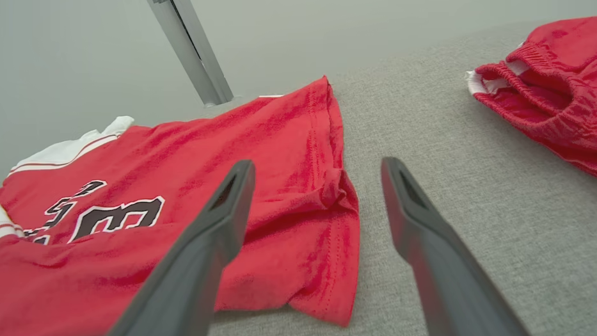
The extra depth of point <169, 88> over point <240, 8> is 10.6 centimeters.
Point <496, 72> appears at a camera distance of 22.9 centimeters.
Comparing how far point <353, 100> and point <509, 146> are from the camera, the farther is point <353, 100>.
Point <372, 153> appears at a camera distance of 24.2 centimeters.
